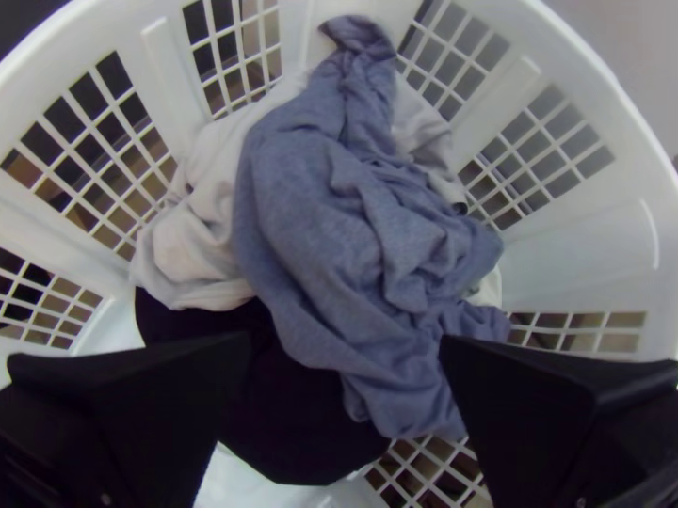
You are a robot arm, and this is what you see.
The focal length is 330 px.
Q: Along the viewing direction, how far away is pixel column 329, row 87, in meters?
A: about 0.235 m
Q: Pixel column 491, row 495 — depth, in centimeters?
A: about 6.6 cm
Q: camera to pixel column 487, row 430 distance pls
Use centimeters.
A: about 7.3 cm
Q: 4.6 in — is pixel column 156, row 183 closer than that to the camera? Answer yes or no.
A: no
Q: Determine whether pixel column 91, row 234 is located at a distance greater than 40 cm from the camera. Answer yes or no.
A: no
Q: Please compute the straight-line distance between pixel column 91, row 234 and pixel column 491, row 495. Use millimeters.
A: about 296 mm
